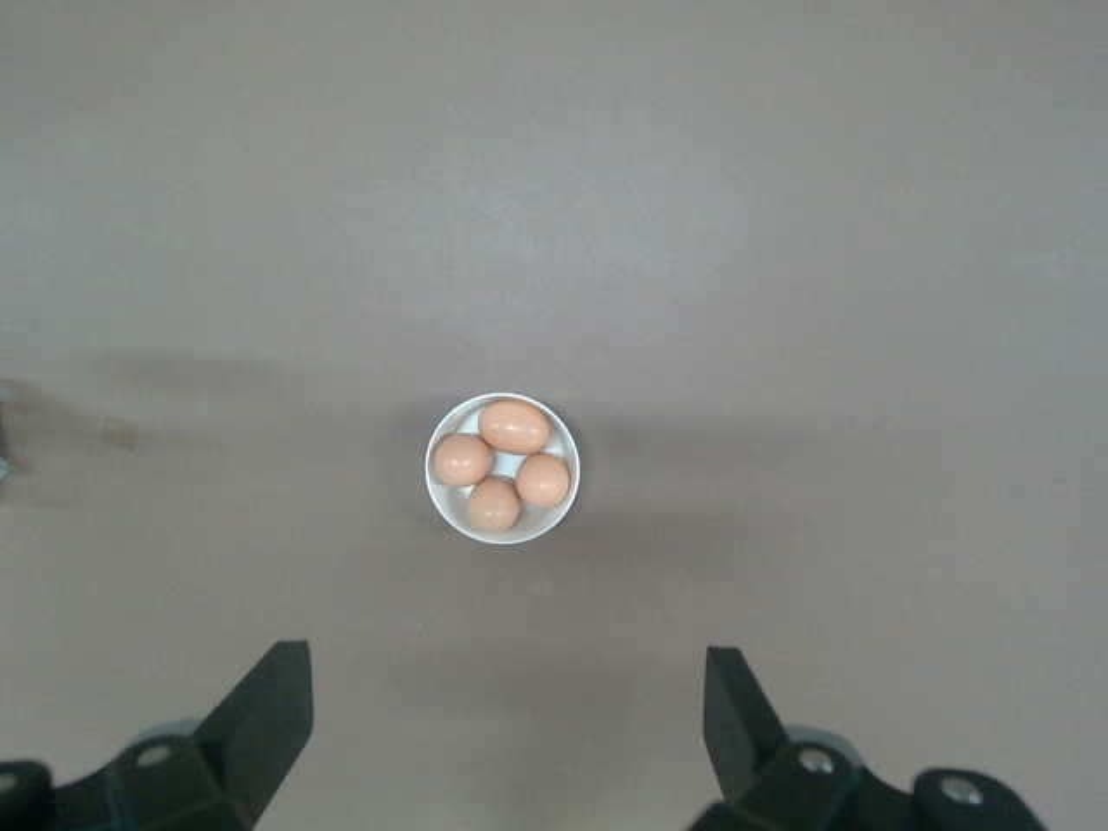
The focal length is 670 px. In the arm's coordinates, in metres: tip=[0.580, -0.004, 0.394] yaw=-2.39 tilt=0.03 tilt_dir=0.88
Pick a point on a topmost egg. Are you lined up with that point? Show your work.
Topmost egg: pixel (513, 425)
Spot straight below the gripper: (552, 436)
Error right in the image ≈ -0.029 m
Error up in the image ≈ 0.013 m
Image right, in the arm's axes = (cos(yaw), sin(yaw)) = (cos(-2.39), sin(-2.39)) = (-0.731, -0.683)
Image up, in the arm's axes = (-sin(yaw), cos(yaw)) = (0.683, -0.731)
Move = error right * image right + error up * image up = -0.029 * (-0.731, -0.683) + 0.013 * (0.683, -0.731) = (0.030, 0.010) m
New position = tip + move = (0.580, -0.004) + (0.030, 0.010) = (0.610, 0.006) m
Distance to move = sqrt(0.030^2 + 0.010^2) = 0.032 m
Lined up (within 0.02 m)? 0.032 >= 0.02, so no
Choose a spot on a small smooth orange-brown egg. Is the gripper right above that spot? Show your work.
Small smooth orange-brown egg: pixel (544, 475)
Spot straight below the gripper: (552, 436)
Error right in the image ≈ -0.005 m
Error up in the image ≈ -0.026 m
Image right, in the arm's axes = (cos(yaw), sin(yaw)) = (cos(-2.39), sin(-2.39)) = (-0.731, -0.683)
Image up, in the arm's axes = (-sin(yaw), cos(yaw)) = (0.683, -0.731)
Move = error right * image right + error up * image up = -0.005 * (-0.731, -0.683) + (-0.026) * (0.683, -0.731) = (-0.014, 0.022) m
New position = tip + move = (0.580, -0.004) + (-0.014, 0.022) = (0.566, 0.018) m
Distance to move = sqrt((-0.014)^2 + 0.022^2) = 0.026 m
Lined up (within 0.02 m)? 0.026 >= 0.02, so no
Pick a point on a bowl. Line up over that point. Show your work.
Bowl: pixel (537, 520)
Spot straight below the gripper: (552, 436)
Error right in the image ≈ -0.012 m
Error up in the image ≈ -0.064 m
Image right, in the arm's axes = (cos(yaw), sin(yaw)) = (cos(-2.39), sin(-2.39)) = (-0.731, -0.683)
Image up, in the arm's axes = (-sin(yaw), cos(yaw)) = (0.683, -0.731)
Move = error right * image right + error up * image up = -0.012 * (-0.731, -0.683) + (-0.064) * (0.683, -0.731) = (-0.035, 0.055) m
New position = tip + move = (0.580, -0.004) + (-0.035, 0.055) = (0.545, 0.051) m
Distance to move = sqrt((-0.035)^2 + 0.055^2) = 0.065 m
Already lined up (within 0.02 m)? 0.065 >= 0.02, so no
